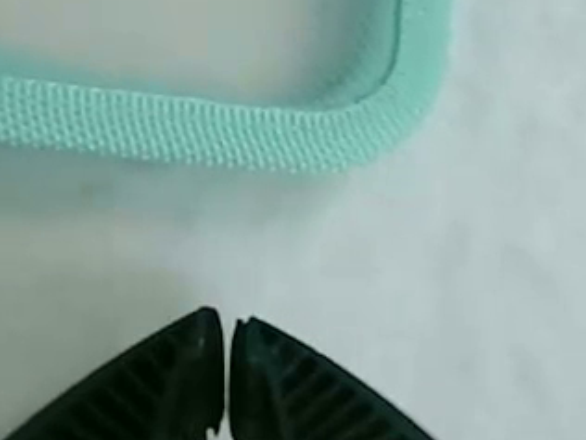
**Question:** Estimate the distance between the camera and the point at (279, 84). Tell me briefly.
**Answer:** 16.4 cm or so.

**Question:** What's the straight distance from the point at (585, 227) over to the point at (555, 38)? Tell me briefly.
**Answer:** 4.1 cm

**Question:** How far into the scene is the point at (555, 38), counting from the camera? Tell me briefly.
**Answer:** Estimated at 18.2 cm.

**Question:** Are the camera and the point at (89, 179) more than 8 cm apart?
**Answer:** yes

